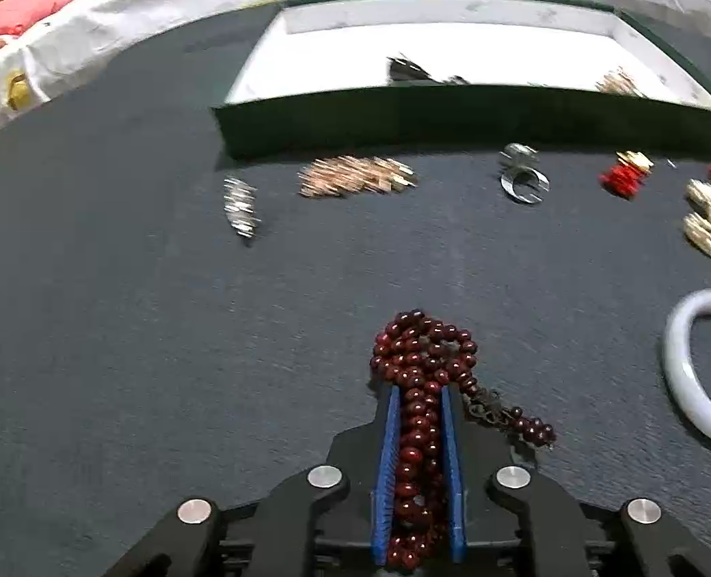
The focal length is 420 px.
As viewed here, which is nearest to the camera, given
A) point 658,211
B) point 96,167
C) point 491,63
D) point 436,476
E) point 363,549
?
point 363,549

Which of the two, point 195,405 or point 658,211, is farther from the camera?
point 658,211

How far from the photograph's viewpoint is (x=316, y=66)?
0.918 ft

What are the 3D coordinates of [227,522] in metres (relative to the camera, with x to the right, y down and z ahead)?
(-0.027, 0.045, 0.071)

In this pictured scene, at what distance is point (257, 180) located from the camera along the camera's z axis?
205 mm

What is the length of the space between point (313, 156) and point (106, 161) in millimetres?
158

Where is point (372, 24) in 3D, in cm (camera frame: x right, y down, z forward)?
(0.7, -23.8, 32.8)

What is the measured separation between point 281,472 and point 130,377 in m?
0.073

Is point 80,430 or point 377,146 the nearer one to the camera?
point 80,430

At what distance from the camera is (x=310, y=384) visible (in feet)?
0.453

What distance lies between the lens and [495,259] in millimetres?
160

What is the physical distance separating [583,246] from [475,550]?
140mm

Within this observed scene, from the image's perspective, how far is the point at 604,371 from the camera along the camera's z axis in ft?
0.413

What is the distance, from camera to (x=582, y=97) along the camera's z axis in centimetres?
17.8

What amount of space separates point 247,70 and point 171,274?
148mm

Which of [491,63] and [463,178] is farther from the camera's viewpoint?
[491,63]

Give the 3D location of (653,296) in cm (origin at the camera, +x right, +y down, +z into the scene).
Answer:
(12.0, 0.3, 14.0)

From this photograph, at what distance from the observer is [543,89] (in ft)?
0.582

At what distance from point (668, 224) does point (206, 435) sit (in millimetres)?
220

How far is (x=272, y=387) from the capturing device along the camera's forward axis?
139 millimetres

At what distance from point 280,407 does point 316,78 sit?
22.7 centimetres

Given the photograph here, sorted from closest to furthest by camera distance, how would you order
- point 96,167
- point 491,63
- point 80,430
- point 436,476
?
point 436,476 < point 80,430 < point 96,167 < point 491,63

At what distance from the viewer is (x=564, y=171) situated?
18.8cm
